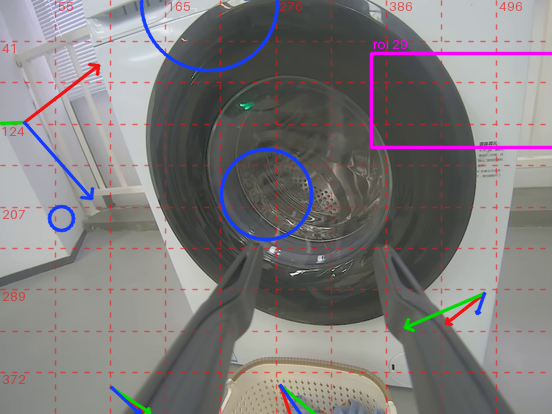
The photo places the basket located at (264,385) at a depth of fifty-three centimetres.
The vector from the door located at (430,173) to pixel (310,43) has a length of twenty centimetres.
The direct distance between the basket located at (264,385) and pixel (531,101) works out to one hundred thirty-two centimetres.
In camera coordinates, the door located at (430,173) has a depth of thirty-two centimetres.
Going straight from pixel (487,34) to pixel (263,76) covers twenty-six centimetres.
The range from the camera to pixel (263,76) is thirty-nine centimetres.
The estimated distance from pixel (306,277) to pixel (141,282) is ninety-nine centimetres.
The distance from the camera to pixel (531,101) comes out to ninety-eight centimetres.
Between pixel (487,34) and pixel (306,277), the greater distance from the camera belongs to pixel (306,277).
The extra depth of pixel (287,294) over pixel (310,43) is fifteen centimetres.
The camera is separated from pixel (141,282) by one hundred twenty-two centimetres.
